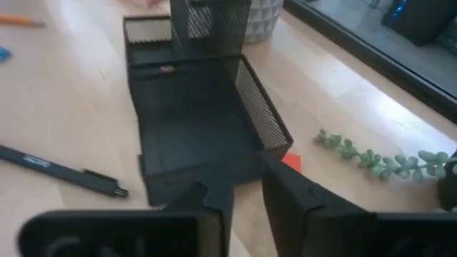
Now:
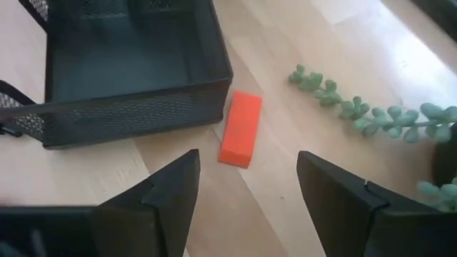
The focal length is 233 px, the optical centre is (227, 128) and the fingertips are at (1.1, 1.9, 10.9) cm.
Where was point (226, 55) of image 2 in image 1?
[286, 128]
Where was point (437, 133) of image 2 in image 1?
[436, 172]
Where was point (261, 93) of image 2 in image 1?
[298, 152]
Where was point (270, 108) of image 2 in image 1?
[307, 163]
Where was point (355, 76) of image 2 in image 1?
[362, 134]
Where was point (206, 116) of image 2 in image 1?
[262, 172]
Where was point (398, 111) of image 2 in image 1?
[403, 158]
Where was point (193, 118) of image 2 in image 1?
[257, 174]
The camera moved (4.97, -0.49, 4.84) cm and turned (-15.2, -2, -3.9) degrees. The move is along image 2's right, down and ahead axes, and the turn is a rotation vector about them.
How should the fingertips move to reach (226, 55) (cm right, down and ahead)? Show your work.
In image 1: (286, 128)
Lens distortion: small
Corrected for the turn = (286, 128) rotated by (15.2, 2, 3.9) degrees = (299, 69)
Disparity in x = 299 - 226 = 73 px
Pixels from centre = 299 - 227 = 72 px
Depth = (focal length · move right - pixels from centre · move ahead) / disparity = (233 · 4.97 - 72 · 4.84) / 73 = (1158.01 - 348.48) / 73 = 809.53 / 73 = 11.1 cm
Right of the camera = (x - centre x) · depth / focal length = (226 - 227) · 11.1 / 233 = 0.0 cm
Down from the camera = (y - centre y) · depth / focal length = (55 - 128) · 11.1 / 233 = -3.5 cm
From the fingertips = (right, down, depth) - fingertips = (0.0, -3.5, 11.1) - (1.1, 1.9, 10.9) = (-1.1, -5.4, 0.2) cm
Between the fingers? no
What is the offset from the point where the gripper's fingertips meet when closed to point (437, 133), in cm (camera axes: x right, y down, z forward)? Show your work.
In image 1: (436, 172)
Lens distortion: small
Corrected for the turn = (436, 172) rotated by (15.2, 2, 3.9) degrees = (445, 125)
Disparity in x = 445 - 437 = 8 px, too small to triangulate
Depth by eye ≈ 13.5 cm
Right of the camera = (x - centre x) · depth / focal length = (437 - 227) · 13.5 / 233 = 12.2 cm
Down from the camera = (y - centre y) · depth / focal length = (133 - 128) · 13.5 / 233 = 0.3 cm
From the fingertips = (right, down, depth) - fingertips = (12.2, 0.3, 13.5) - (1.1, 1.9, 10.9) = (11.1, -1.6, 2.6) cm
Between the fingers? no
